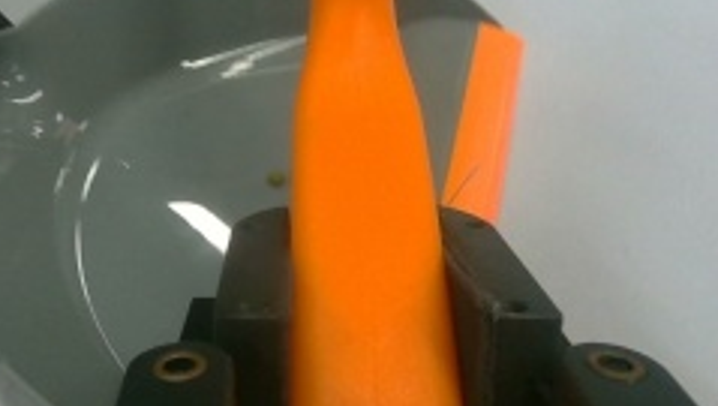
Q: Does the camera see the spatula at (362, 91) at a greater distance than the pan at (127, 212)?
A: no
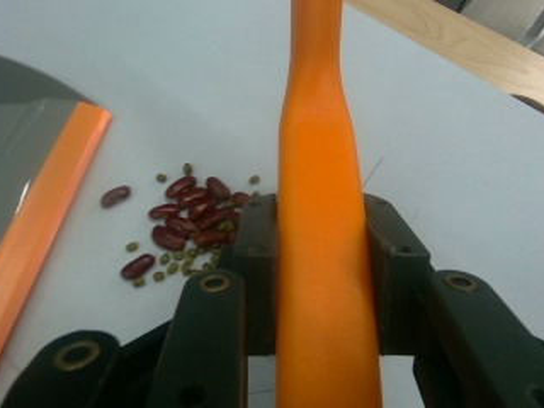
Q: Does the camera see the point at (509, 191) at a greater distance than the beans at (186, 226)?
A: yes
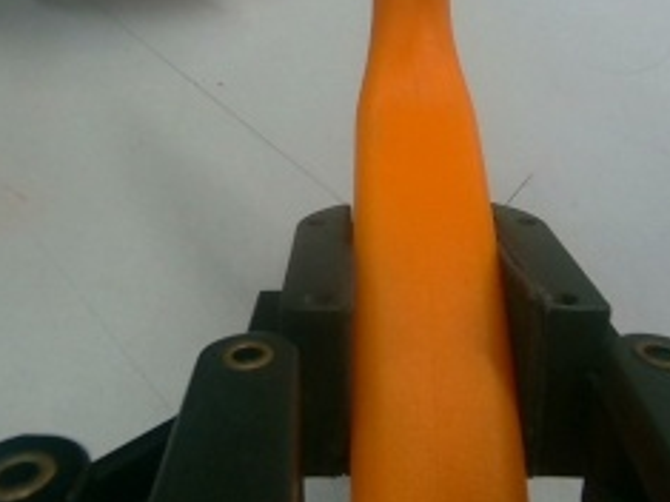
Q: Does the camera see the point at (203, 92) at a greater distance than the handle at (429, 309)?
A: yes
